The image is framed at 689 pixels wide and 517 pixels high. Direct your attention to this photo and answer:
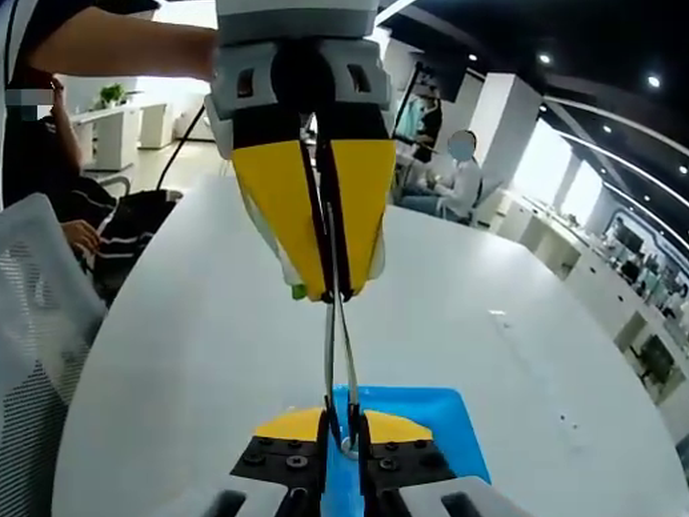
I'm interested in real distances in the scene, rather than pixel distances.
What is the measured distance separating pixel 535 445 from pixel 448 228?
669 mm

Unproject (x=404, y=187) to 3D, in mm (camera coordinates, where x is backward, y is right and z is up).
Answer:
(-2468, 539, 652)

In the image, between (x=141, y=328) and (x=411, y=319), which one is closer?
(x=141, y=328)

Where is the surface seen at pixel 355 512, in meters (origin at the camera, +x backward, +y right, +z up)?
(-0.147, 0.008, -0.188)

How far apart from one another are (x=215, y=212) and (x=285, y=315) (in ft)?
0.941

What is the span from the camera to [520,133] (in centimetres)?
334.7

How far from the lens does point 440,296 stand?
1.502ft

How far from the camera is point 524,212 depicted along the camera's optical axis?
266.8cm

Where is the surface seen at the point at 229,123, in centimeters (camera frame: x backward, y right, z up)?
(-8.8, -4.1, 5.0)

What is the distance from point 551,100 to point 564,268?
2.753m

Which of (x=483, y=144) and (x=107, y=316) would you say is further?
(x=483, y=144)

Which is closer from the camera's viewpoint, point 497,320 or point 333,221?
point 333,221

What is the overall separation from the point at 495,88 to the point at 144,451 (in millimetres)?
4700

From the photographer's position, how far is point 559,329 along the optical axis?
1.630 feet

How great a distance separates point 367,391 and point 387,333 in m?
0.147

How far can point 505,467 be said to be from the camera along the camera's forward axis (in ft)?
0.661

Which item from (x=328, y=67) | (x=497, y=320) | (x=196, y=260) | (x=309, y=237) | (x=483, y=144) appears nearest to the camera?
(x=309, y=237)

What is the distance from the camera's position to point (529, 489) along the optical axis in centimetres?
17.4

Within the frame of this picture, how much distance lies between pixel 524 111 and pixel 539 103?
1.212 feet

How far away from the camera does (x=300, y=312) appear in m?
0.332

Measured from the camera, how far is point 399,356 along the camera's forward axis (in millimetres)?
315

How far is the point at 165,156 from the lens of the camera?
287.0cm

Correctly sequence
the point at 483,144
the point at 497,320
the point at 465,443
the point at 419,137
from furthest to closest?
the point at 483,144, the point at 419,137, the point at 497,320, the point at 465,443
